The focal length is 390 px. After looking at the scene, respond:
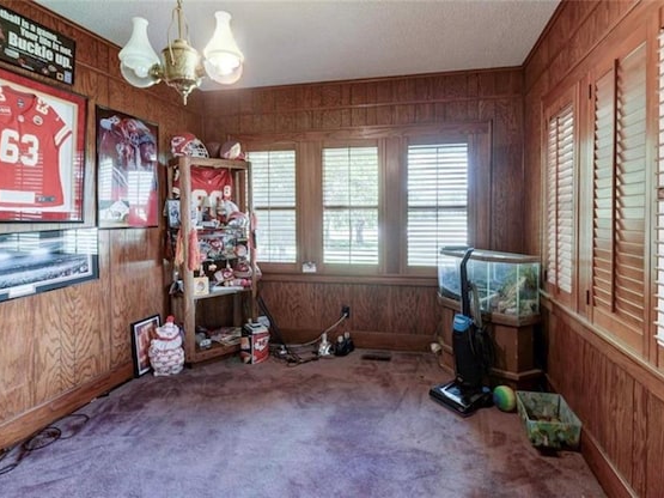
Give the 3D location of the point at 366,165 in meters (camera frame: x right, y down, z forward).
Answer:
(0.35, -0.85, 4.05)

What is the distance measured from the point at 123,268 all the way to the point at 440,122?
320 cm

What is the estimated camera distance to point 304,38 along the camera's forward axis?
3079 millimetres

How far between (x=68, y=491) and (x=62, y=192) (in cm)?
185

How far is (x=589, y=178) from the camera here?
2265 mm

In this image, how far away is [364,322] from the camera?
13.7 ft

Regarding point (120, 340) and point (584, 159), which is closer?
point (584, 159)

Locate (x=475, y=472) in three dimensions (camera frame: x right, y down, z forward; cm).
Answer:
(78, 121, 216)

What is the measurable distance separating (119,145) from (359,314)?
2.73 m

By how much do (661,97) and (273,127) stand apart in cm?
335

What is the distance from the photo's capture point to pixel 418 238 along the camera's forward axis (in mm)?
3973

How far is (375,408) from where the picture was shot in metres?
2.87

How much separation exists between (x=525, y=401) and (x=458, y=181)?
80.3 inches

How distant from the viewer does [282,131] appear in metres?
4.20

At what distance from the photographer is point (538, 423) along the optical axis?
2369mm

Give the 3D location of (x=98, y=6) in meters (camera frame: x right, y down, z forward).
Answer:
(-1.54, -1.60, 2.56)

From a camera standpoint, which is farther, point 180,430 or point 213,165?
point 213,165

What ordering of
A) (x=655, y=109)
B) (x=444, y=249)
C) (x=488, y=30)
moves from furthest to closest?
(x=444, y=249)
(x=488, y=30)
(x=655, y=109)

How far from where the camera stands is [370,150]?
4.04 m

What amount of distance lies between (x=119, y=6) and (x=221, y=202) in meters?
1.82

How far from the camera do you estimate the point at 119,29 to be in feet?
9.45

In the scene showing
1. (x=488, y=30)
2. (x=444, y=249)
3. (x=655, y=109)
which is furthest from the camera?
(x=444, y=249)

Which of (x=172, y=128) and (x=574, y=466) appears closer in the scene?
(x=574, y=466)
